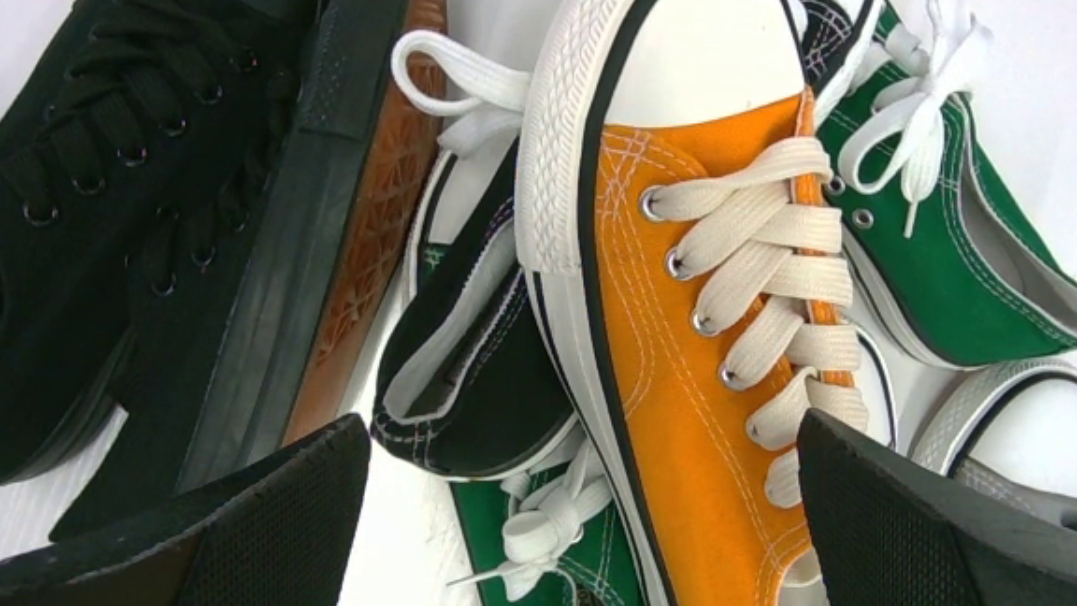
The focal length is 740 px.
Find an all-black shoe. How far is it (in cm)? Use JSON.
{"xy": [257, 290], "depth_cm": 21.5}
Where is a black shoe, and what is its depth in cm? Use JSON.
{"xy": [148, 103], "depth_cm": 23.7}
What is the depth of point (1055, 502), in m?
0.300
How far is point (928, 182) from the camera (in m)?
0.262
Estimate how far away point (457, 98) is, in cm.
26.7
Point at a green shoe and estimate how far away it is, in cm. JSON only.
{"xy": [962, 281], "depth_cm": 28.4}
